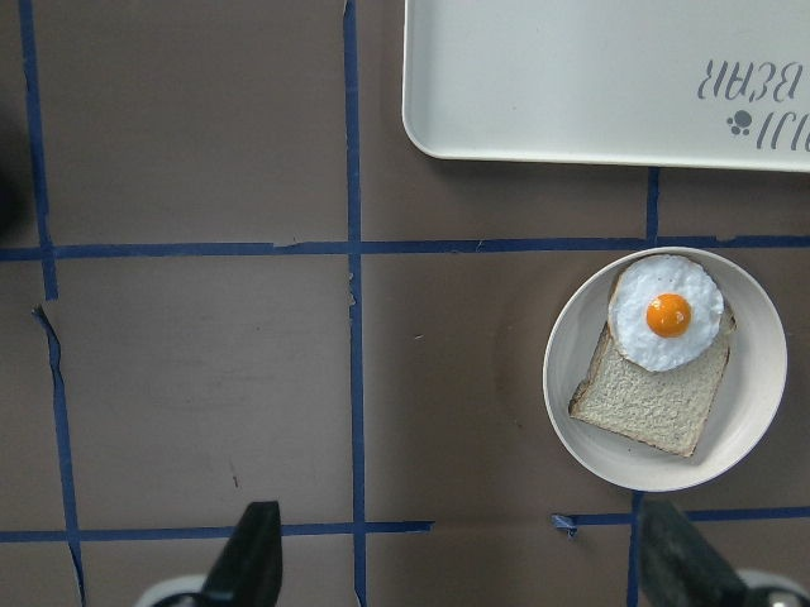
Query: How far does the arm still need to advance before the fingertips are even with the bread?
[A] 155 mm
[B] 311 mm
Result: B
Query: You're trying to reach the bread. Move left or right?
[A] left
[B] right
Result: B
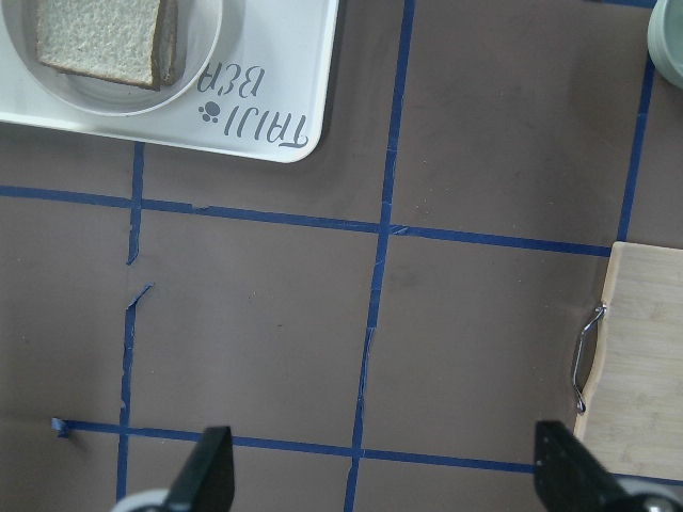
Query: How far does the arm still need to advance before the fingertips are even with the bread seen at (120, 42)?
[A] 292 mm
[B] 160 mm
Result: A
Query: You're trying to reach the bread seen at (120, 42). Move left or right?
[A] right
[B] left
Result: B
